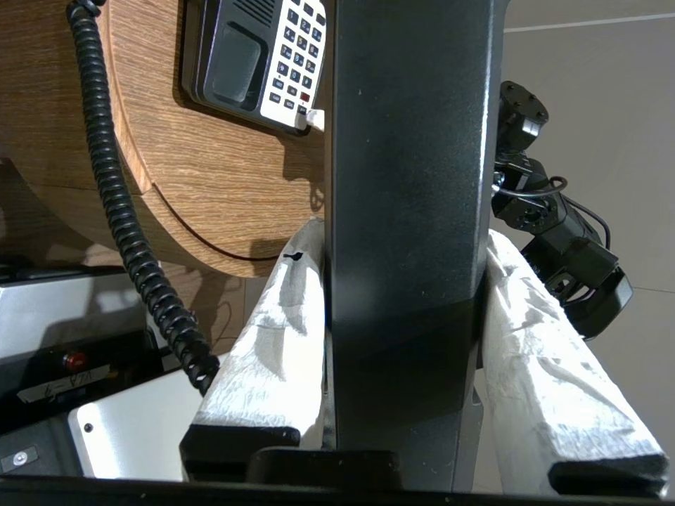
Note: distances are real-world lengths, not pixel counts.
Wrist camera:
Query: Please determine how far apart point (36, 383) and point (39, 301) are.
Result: 0.113 m
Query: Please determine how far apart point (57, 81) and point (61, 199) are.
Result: 0.096 m
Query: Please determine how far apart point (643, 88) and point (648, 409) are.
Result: 0.605 m
